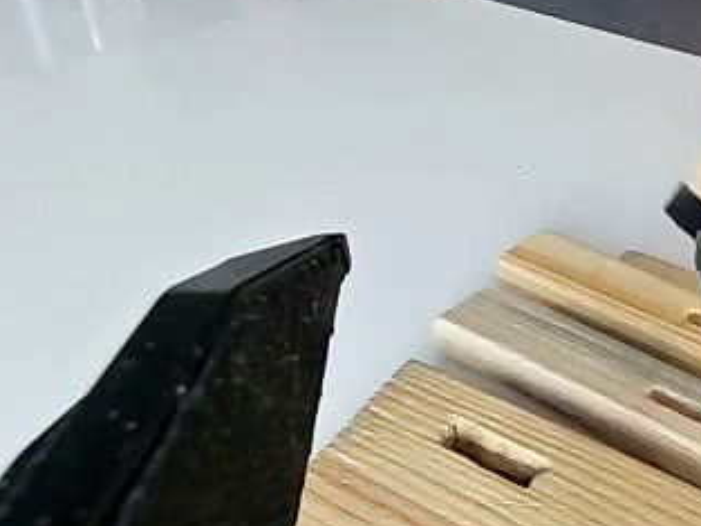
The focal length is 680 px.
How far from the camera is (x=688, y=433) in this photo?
0.23 meters

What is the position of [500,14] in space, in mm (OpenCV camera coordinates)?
(156, -264, 687)

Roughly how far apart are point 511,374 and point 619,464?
0.06 meters

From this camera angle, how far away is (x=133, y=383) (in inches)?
2.63

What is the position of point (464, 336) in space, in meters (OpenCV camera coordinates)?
(0.047, 0.031, 0.277)

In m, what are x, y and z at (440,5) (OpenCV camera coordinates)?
(0.094, -0.277, 0.708)

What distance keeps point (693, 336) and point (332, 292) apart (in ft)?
0.73

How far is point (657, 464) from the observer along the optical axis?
234 mm

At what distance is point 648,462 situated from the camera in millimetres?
236

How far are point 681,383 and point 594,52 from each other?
431 millimetres

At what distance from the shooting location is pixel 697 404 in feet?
0.79

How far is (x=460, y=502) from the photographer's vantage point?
0.22m

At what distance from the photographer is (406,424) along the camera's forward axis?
0.24m

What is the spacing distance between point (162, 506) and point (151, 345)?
16 mm

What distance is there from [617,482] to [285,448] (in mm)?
170

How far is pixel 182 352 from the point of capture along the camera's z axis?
0.07 meters

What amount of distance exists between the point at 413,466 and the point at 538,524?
4.4 cm

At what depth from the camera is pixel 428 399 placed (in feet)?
0.82
